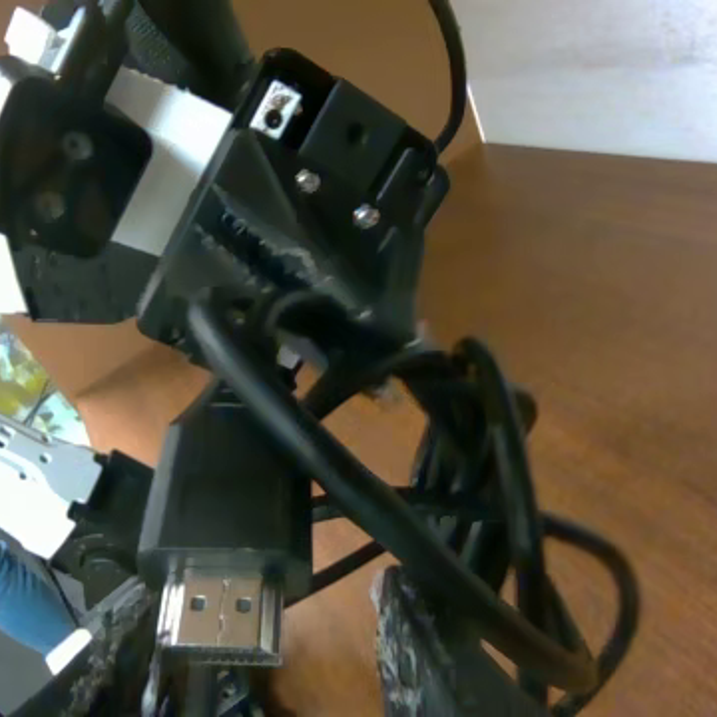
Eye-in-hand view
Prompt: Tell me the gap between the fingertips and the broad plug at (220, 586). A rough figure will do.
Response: approx 1 cm

